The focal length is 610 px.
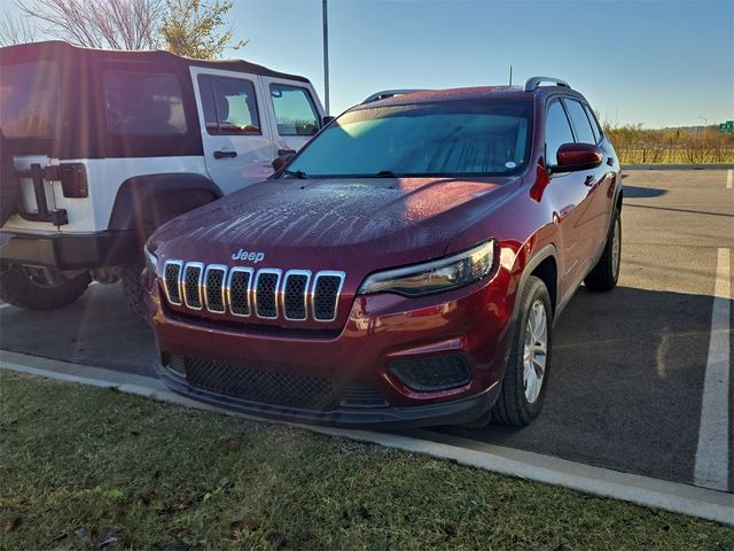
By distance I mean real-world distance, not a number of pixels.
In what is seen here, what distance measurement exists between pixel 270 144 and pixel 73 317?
2448 mm

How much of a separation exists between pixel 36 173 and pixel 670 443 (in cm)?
423

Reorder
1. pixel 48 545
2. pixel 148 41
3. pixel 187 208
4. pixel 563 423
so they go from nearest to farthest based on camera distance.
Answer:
pixel 48 545, pixel 563 423, pixel 187 208, pixel 148 41

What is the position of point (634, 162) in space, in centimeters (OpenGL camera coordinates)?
(1229, 519, -2778)

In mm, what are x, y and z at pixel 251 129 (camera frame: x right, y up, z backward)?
(-1089, 1382, -5719)

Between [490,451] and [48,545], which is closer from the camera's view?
[48,545]

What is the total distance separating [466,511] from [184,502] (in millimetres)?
1128

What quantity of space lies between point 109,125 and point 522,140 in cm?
291

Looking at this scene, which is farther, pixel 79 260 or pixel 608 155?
pixel 608 155

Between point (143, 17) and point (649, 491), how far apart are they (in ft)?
60.7

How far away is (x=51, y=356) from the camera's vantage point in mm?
4480

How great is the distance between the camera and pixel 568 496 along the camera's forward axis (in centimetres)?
235

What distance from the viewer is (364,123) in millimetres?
4230

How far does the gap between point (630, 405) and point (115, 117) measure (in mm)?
3951

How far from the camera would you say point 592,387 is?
139 inches

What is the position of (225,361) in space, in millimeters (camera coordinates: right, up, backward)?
(-640, -386, -2734)

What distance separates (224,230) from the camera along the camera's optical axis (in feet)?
9.55

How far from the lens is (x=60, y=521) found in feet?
7.76

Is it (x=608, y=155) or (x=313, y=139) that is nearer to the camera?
(x=313, y=139)

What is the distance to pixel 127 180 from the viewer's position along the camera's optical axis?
14.5 feet

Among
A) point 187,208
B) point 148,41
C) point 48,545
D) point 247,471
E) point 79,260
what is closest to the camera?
point 48,545

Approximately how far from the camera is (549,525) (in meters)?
2.19

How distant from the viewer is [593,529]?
2.16 metres
